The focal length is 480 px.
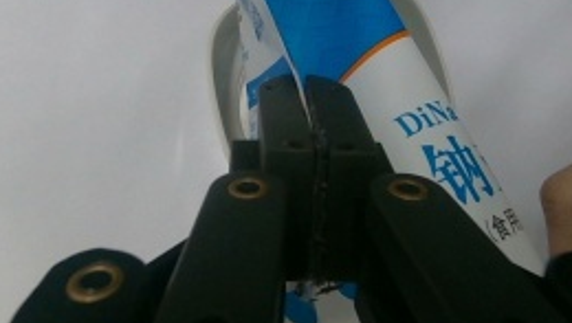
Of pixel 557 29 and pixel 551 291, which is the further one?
pixel 557 29

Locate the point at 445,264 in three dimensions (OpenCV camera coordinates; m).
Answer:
(0.021, 0.013, 0.064)

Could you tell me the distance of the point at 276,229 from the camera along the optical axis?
0.07 m

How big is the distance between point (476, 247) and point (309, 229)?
0.103 feet

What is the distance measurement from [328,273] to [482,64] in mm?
208

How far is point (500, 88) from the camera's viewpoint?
0.26 metres

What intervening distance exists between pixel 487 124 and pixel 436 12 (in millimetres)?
67

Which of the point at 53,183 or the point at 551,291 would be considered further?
the point at 53,183

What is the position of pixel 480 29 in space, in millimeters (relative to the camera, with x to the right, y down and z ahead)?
(107, -73, 262)

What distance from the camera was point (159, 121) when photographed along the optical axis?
0.25 meters

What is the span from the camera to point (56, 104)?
0.25 meters

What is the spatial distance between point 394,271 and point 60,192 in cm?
21.8

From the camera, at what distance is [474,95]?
0.26 meters

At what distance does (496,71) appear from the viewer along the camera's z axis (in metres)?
0.26

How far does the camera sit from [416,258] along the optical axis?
0.213 ft

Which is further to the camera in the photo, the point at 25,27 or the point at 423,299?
the point at 25,27

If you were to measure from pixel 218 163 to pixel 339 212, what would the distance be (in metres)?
0.17

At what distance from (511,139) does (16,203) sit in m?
0.26

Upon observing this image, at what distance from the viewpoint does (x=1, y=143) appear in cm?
24.6

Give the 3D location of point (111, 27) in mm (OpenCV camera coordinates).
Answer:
(-96, -74, 255)

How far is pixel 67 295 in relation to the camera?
0.199ft
